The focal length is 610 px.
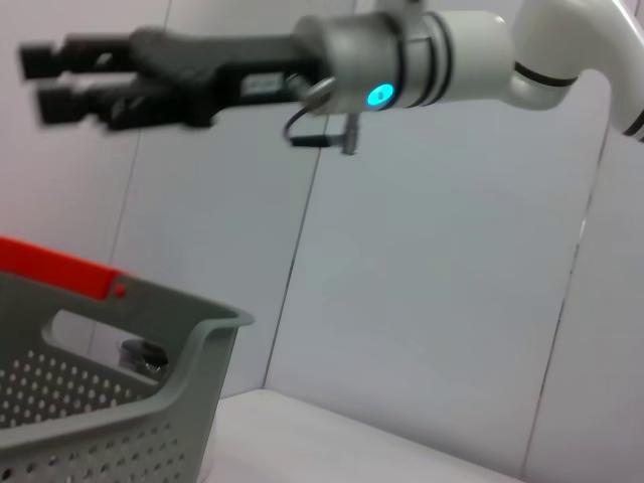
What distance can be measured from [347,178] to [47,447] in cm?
73.3

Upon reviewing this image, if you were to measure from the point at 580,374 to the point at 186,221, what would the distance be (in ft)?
1.762

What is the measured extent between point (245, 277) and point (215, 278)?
0.070m

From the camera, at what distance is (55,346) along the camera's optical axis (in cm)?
43.5

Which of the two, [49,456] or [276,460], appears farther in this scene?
[276,460]

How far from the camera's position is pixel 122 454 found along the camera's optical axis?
0.275m

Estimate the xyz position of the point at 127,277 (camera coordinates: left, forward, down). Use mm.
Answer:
(129, 422, 22)

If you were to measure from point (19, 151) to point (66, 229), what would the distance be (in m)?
0.084

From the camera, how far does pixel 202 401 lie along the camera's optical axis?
0.326m

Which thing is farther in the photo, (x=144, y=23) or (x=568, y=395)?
(x=568, y=395)

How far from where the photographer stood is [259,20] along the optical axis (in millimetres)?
724

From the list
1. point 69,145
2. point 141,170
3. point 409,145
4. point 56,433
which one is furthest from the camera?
point 409,145

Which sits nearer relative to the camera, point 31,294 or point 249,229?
point 31,294

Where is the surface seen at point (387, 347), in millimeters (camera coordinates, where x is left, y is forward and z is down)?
(-105, 889, 148)

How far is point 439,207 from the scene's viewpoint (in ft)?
2.883

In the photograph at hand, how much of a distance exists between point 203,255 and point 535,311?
0.445m

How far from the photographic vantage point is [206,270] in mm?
743

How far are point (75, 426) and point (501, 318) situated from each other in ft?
2.281

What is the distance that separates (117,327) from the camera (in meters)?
0.420

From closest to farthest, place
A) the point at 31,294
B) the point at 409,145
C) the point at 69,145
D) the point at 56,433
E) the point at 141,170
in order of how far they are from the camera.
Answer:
1. the point at 56,433
2. the point at 31,294
3. the point at 69,145
4. the point at 141,170
5. the point at 409,145

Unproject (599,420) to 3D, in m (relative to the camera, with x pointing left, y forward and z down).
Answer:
(-0.363, 0.791, 0.224)

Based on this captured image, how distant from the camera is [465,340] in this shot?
0.853m

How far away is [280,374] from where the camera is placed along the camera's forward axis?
942 mm
